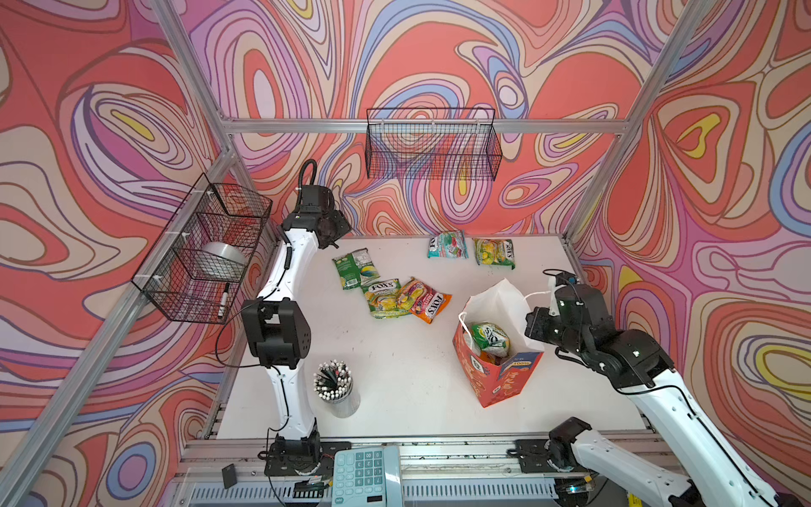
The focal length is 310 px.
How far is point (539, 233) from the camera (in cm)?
128.4
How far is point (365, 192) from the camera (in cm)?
112.5
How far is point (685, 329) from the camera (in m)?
0.746
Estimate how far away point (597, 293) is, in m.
0.495
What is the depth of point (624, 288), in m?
0.968
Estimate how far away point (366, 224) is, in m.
1.233
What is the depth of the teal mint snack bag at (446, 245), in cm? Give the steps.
Edge pixels: (426, 245), (466, 245)
True size ≈ 15.6 cm
Size in the image = 466 - 426 = 40 px
Depth = focal length * true size / size in the image = 310 * 15.6 / 40 = 120.9 cm
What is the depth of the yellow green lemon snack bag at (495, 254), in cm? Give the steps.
Edge pixels: (475, 254), (515, 254)
True size ≈ 14.8 cm
Size in the image = 515 - 475 = 40 px
Depth = focal length * true size / size in the image = 310 * 14.8 / 40 = 114.7 cm
